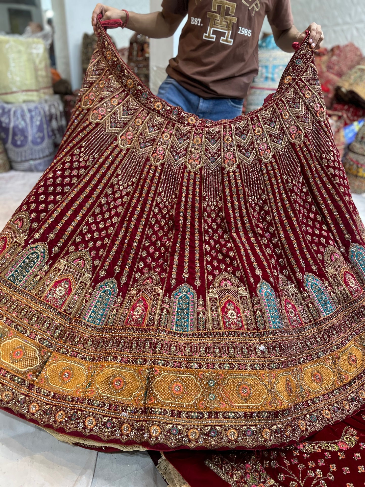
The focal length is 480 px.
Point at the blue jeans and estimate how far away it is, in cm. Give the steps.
Location: (199, 102)
Edges: (159, 89), (240, 114)
Size in pixels = √((240 - 159)² + (114 - 89)²) = 85 px
Physical size ≈ 35.0 cm
Depth = focal length · physical size / size in pixels = 480 · 35.0 / 85 = 197.6 cm
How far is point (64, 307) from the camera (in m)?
1.616
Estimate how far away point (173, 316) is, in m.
1.582
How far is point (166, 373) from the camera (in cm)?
146.0
